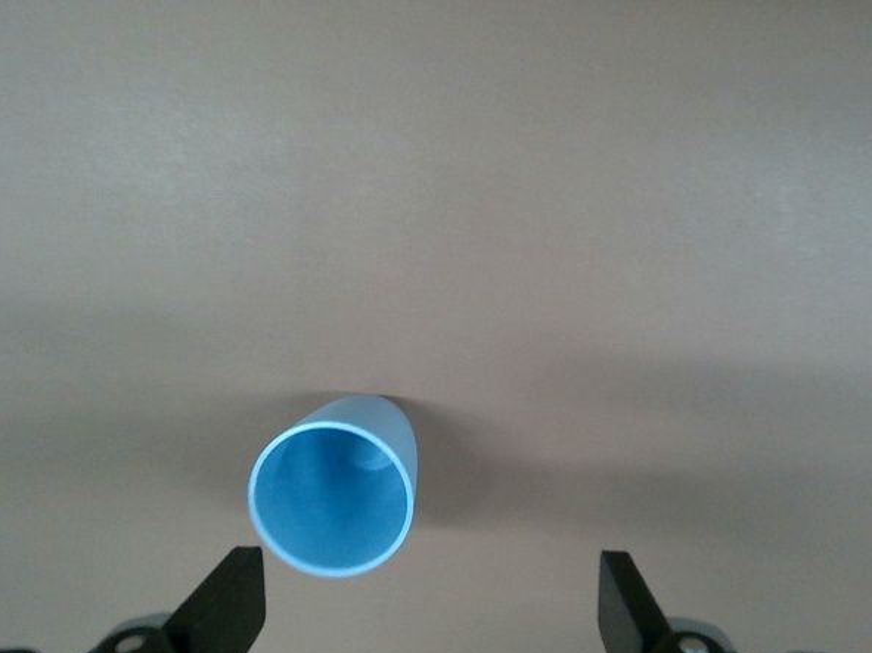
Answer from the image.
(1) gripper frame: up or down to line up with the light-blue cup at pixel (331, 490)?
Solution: To aim directly at the light-blue cup at pixel (331, 490), the end effector must shift, in its own frame, down.
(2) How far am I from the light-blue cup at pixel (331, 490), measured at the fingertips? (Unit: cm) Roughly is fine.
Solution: The light-blue cup at pixel (331, 490) is 19 centimetres away.
